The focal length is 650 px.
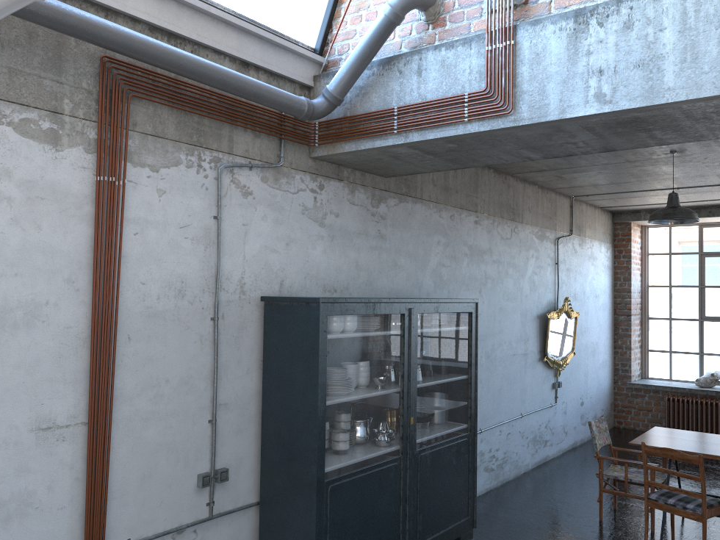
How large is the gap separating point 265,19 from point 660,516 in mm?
6347

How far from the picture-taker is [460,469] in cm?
604

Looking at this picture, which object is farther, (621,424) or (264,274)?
(621,424)

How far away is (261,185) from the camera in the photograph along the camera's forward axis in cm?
486

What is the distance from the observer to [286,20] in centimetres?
502

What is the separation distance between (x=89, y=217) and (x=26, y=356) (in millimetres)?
850

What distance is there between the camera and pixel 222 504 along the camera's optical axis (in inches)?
178

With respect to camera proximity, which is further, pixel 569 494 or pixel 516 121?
pixel 569 494

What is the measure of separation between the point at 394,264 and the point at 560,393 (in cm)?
476

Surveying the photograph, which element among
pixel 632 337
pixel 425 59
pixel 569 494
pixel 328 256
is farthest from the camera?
pixel 632 337

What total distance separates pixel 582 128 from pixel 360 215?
2183mm

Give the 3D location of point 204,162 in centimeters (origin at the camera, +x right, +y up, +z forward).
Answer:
(-106, 74, 443)

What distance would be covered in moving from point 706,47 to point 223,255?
10.5 feet

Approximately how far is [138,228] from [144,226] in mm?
43

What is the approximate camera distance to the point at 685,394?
36.5ft

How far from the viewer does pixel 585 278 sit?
1064 centimetres

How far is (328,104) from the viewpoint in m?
4.90

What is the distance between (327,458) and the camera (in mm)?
4558

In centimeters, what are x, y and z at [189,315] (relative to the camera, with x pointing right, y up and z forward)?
(-113, -30, 432)

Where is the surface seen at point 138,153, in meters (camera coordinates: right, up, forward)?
(-1.37, 0.72, 4.02)

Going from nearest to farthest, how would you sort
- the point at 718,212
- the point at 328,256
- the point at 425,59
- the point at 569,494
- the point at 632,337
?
the point at 425,59
the point at 328,256
the point at 569,494
the point at 718,212
the point at 632,337

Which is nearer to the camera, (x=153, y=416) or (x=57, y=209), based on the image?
(x=57, y=209)

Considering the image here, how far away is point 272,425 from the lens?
15.4ft
